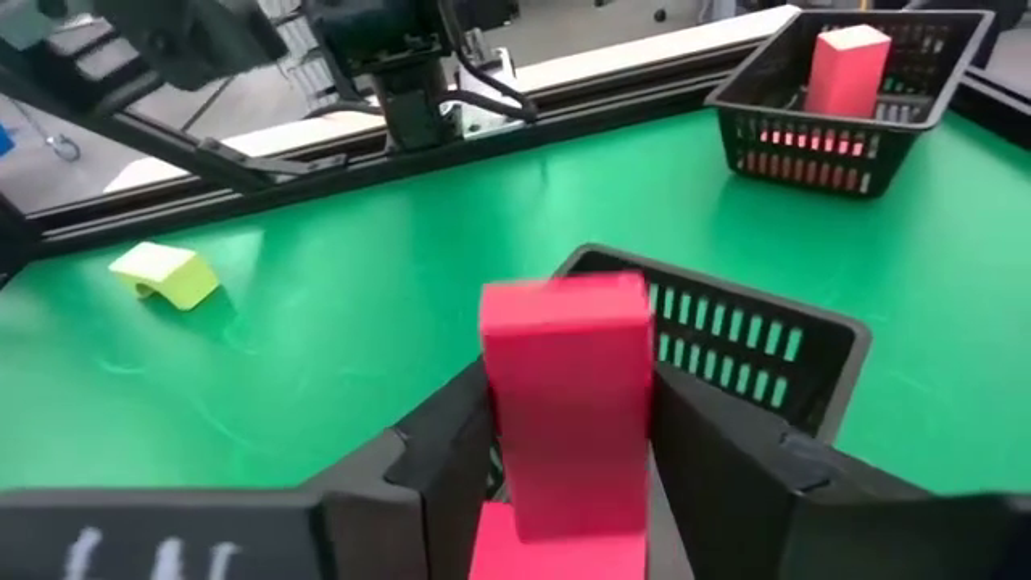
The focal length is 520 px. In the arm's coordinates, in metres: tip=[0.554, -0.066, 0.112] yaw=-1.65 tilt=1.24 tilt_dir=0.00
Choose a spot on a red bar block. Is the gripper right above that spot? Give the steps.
Red bar block: pixel (567, 379)
Going straight down, the gripper lands at: (568, 380)
Error right in the picture ~ 0.001 m
Error up in the picture ~ -0.011 m
Picture right, in the arm's axes = (cos(yaw), sin(yaw)) = (cos(-1.65), sin(-1.65)) = (-0.079, -0.997)
Picture up, in the arm's axes = (-sin(yaw), cos(yaw)) = (0.997, -0.079)
Move = error right * picture right + error up * picture up = 0.001 * (-0.079, -0.997) + (-0.011) * (0.997, -0.079) = (-0.011, 0.000) m
New position = tip + move = (0.554, -0.066) + (-0.011, 0.000) = (0.543, -0.066) m
Length of the move = sqrt((-0.011)**2 + 0.000**2) = 0.011 m
Lined up (within 0.02 m)? 0.011 < 0.02, so yes
